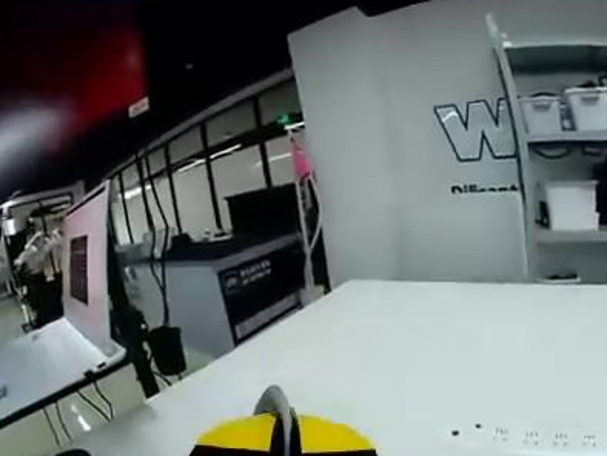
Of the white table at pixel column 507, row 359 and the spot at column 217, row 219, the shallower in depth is the white table at pixel column 507, row 359.
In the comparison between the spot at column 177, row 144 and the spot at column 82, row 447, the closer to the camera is the spot at column 82, row 447.
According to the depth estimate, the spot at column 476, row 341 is 51 cm from the camera.
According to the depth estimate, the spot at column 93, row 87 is 31 cm from the camera.
